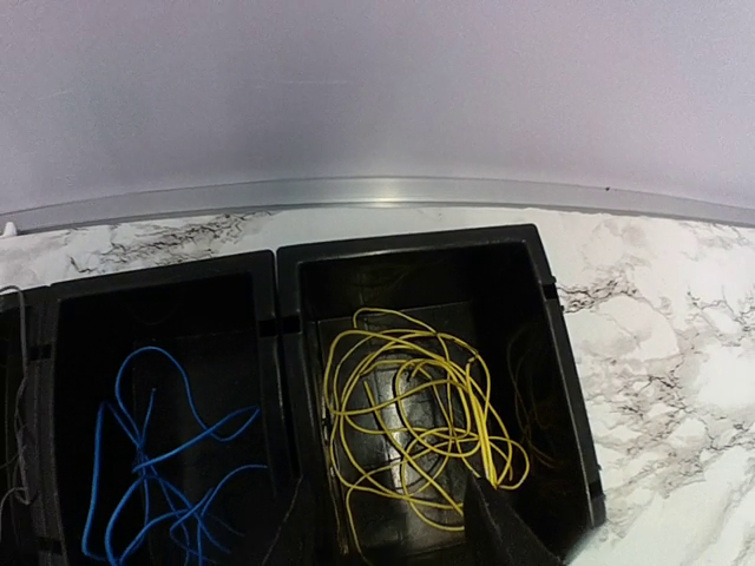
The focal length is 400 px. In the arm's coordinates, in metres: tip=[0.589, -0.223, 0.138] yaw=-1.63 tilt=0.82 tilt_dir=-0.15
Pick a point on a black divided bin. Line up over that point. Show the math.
Black divided bin: pixel (480, 285)
Going straight down, the gripper lands at: (368, 470)
Offset right in the picture ≈ 0.060 m
Offset up in the picture ≈ 0.098 m
Picture right, in the arm's axes = (cos(yaw), sin(yaw)) = (cos(-1.63), sin(-1.63)) = (-0.059, -0.998)
Picture up, in the arm's axes = (-sin(yaw), cos(yaw)) = (0.998, -0.059)
Move = offset right × picture right + offset up × picture up = 0.060 × (-0.059, -0.998) + 0.098 × (0.998, -0.059) = (0.094, -0.066) m
New position = tip + move = (0.589, -0.223) + (0.094, -0.066) = (0.683, -0.289) m
Length of the move = √(0.094² + (-0.066)²) = 0.115 m
Lined up to begin with (within 0.02 m)? 0.115 ≥ 0.02, so no
